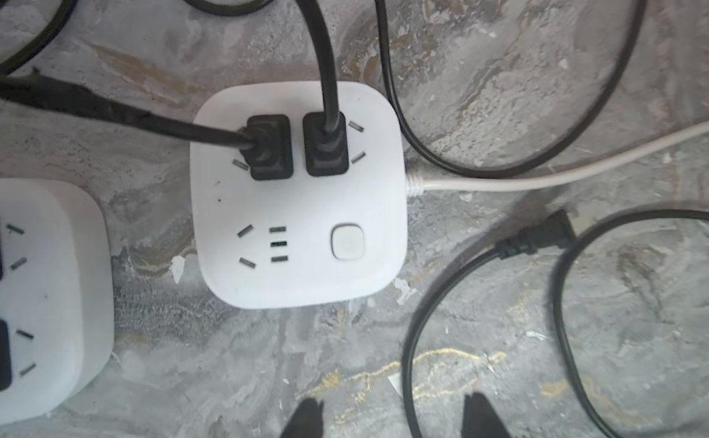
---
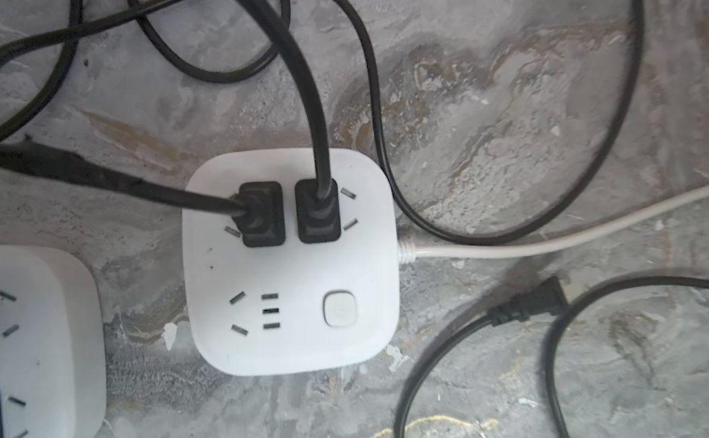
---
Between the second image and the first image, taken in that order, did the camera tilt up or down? down
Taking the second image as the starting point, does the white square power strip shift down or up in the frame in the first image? up
